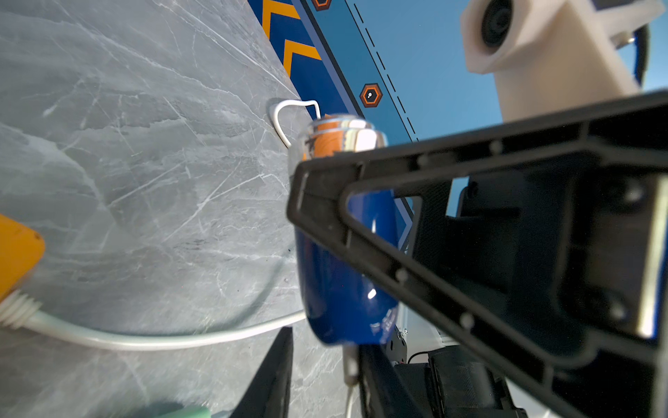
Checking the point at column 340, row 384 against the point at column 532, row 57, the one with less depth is the point at column 532, row 57.
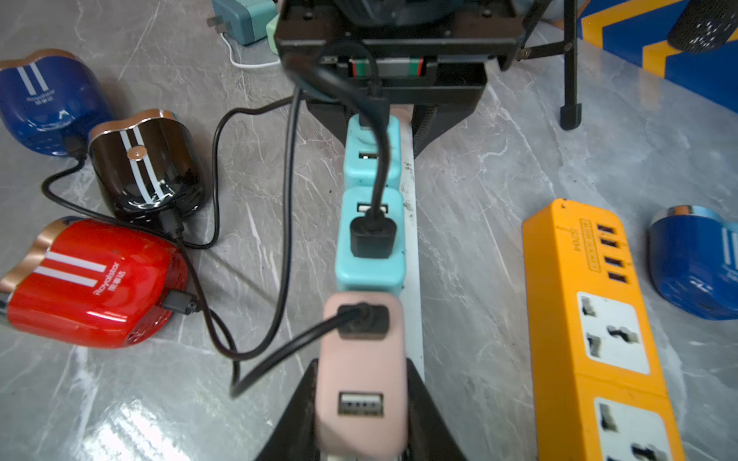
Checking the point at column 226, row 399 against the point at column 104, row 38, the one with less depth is the point at column 226, row 399.
